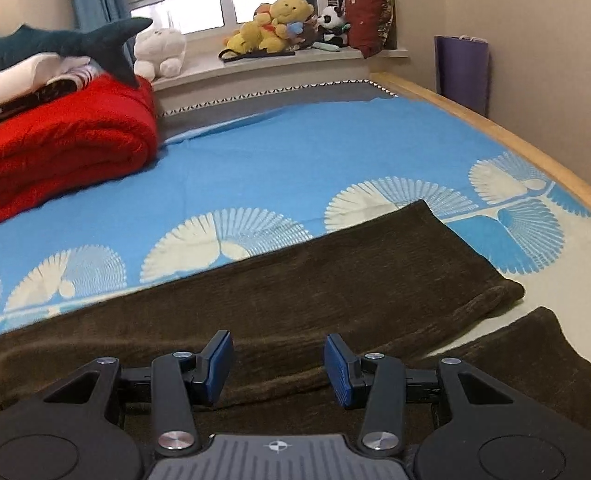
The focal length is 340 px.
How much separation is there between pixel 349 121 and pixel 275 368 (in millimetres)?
765

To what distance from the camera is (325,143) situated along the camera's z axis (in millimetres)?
822

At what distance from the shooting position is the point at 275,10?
1.279 meters

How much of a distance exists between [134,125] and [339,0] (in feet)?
4.287

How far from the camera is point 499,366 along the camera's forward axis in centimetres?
29.7

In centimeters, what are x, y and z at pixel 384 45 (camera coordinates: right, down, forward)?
(37.5, -80.9, 123.7)

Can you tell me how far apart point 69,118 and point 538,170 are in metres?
1.092

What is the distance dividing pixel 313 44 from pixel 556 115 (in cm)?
104.2

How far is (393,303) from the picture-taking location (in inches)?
16.17

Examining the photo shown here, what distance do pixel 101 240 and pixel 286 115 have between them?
676mm

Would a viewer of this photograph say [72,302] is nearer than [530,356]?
No

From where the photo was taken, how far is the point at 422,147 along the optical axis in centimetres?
75.3

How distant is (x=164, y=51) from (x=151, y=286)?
1.113m

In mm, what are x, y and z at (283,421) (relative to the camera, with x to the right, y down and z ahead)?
(-10, 175, 300)

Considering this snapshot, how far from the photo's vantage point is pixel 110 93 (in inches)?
31.91

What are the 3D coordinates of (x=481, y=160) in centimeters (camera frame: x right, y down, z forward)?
(41.8, -18.0, 67.9)

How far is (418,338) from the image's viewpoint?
352 millimetres

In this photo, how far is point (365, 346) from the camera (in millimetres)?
363

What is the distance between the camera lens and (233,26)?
1.877 metres

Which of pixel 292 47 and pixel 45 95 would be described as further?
pixel 292 47

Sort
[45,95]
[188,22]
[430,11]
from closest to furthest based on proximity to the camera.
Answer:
1. [45,95]
2. [430,11]
3. [188,22]

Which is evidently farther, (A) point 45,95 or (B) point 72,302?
(A) point 45,95

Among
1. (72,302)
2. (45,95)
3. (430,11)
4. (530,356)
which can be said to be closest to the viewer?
(530,356)
